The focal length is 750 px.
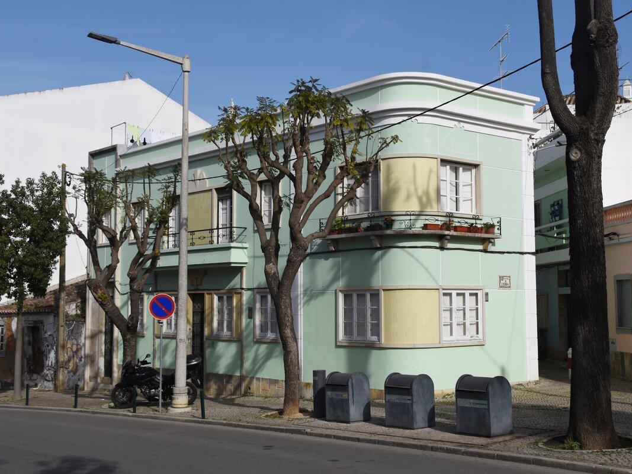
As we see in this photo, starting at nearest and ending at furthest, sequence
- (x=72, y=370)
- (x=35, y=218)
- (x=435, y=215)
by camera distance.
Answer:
1. (x=435, y=215)
2. (x=35, y=218)
3. (x=72, y=370)

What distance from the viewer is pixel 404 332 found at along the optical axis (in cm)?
1688

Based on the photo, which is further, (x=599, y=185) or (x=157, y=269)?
(x=157, y=269)

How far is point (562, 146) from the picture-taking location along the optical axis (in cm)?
2305

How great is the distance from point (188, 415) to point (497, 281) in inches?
314

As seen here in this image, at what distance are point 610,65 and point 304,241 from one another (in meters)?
6.78

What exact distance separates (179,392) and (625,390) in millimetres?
10069

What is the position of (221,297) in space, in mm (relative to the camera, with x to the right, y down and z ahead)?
(-2730, 1744, 21843)

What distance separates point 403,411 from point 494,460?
272 centimetres

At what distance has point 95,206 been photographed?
2060 centimetres

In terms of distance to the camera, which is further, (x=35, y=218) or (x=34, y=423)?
(x=35, y=218)

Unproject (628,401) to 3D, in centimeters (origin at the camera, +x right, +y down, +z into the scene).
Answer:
(634, 334, 1513)

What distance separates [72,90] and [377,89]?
22.5 m

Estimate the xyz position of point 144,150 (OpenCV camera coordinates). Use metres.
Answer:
(-5.66, -2.87, 24.97)

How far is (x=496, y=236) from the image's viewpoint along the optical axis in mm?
17898

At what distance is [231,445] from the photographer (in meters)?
12.2

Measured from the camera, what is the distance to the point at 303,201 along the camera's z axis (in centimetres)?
1512

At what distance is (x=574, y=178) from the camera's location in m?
10.8

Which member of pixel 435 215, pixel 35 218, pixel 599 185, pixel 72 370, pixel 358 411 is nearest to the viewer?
pixel 599 185

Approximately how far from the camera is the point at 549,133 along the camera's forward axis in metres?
25.3

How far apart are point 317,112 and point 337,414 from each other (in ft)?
19.4

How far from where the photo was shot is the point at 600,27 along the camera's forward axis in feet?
34.3

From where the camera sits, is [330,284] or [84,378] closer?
[330,284]
